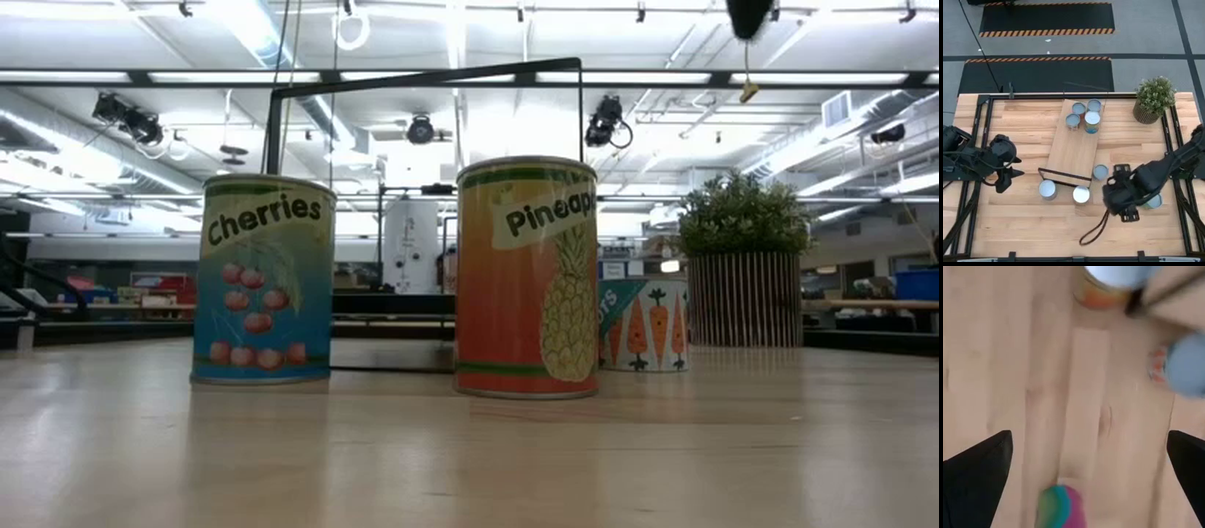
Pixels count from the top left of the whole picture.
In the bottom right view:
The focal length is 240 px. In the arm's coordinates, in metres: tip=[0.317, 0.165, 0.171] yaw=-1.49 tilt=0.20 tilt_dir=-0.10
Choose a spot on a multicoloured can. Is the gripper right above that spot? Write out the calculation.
Multicoloured can: pixel (1062, 502)
Where the gripper would land: (1075, 389)
Offset right in the image: about -0.015 m
Offset up in the image: about -0.129 m
Image right, in the arm's axes = (cos(yaw), sin(yaw)) = (cos(-1.49), sin(-1.49)) = (0.081, -0.997)
Image up, in the arm's axes = (-sin(yaw), cos(yaw)) = (0.997, 0.081)
Move = offset right * image right + offset up * image up = -0.015 * (0.081, -0.997) + (-0.129) * (0.997, 0.081) = (-0.130, 0.005) m
Goal = tip + move = (0.317, 0.165) + (-0.130, 0.005) = (0.187, 0.170) m
Distance to move = sqrt((-0.130)^2 + 0.005^2) = 0.130 m
Lined up (within 0.02 m)? 0.130 >= 0.02, so no
